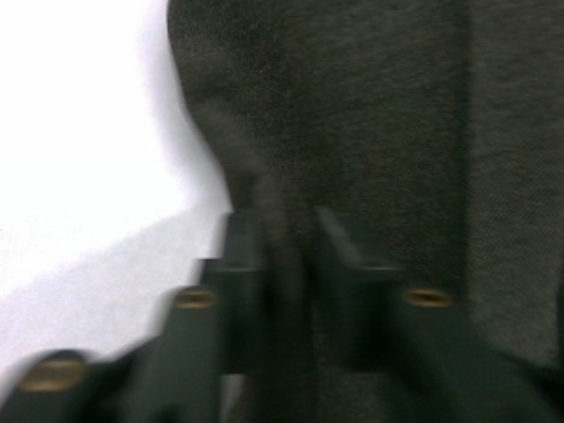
- How far off is the skirt seen at <411, 133> from whoever took this picture? Answer in millimetres. Roughly is fine. Return JSON.
- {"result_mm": 126}
- How far off is pixel <141, 226> from whoever took this picture? Answer in millimetres. Roughly is fine. Return JSON.
- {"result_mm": 124}
- I wonder if pixel <171, 133> is further away from the camera than pixel <201, 228>. Return JSON.
- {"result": true}
- From this vantage point, how far off is pixel <173, 279>? Answer in millimetres. Roughly is fine. Return JSON.
- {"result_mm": 112}
- Need depth of pixel <113, 203> from the camera. Answer in millimetres. Roughly is fine. Return JSON.
- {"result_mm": 124}
- Please compute the straight-line distance between the skirt seen at <411, 133> and pixel <113, 203>. Answer in millimetres. Roughly is fine. Return JSON.
- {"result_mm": 100}
- How far into the scene is pixel <37, 244>, counting from the camera? Answer in millimetres. Roughly is fine. Return JSON.
- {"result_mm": 113}
